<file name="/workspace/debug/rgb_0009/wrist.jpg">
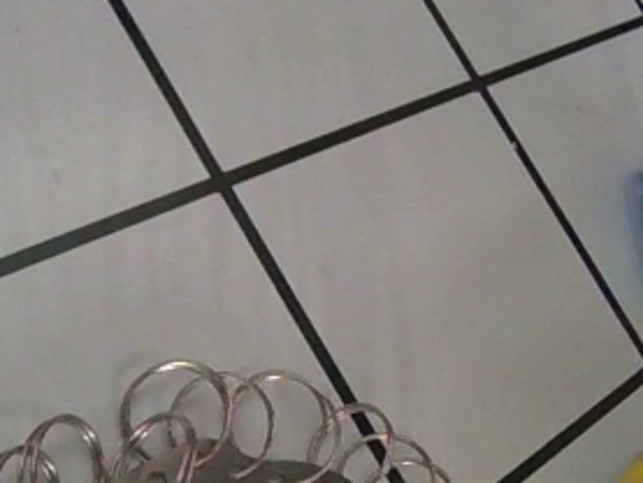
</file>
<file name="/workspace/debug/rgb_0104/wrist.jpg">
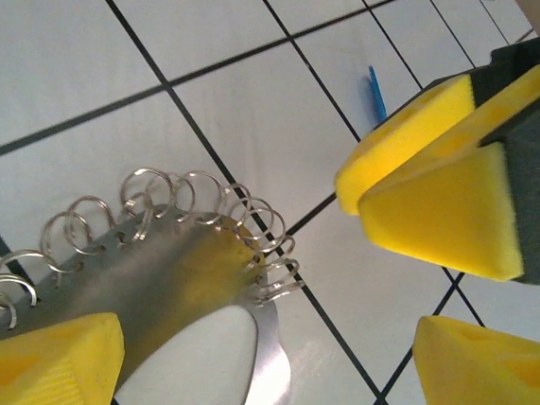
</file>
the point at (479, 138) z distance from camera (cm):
8.9
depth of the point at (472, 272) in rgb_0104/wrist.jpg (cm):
9.3
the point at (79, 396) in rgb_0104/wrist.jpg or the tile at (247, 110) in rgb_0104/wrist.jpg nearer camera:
point at (79, 396) in rgb_0104/wrist.jpg
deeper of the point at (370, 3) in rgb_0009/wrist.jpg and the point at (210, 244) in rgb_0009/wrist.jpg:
point at (370, 3) in rgb_0009/wrist.jpg
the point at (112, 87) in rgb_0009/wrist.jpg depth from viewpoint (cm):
22.2
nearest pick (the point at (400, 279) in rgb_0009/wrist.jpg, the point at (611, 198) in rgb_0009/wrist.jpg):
point at (400, 279) in rgb_0009/wrist.jpg
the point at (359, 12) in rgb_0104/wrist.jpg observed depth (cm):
29.4
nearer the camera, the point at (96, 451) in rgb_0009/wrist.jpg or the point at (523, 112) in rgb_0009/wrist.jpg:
point at (96, 451) in rgb_0009/wrist.jpg
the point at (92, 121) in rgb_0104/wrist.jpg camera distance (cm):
16.8
